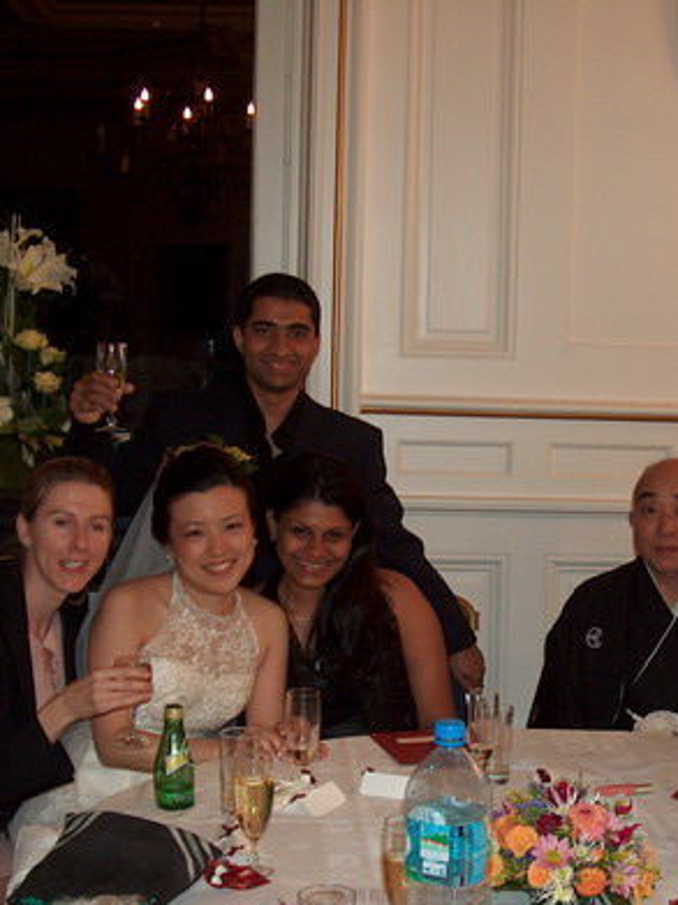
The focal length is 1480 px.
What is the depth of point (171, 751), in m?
2.243
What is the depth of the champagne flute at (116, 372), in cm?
276.0
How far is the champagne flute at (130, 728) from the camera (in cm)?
236.0
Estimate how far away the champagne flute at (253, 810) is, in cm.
199.0
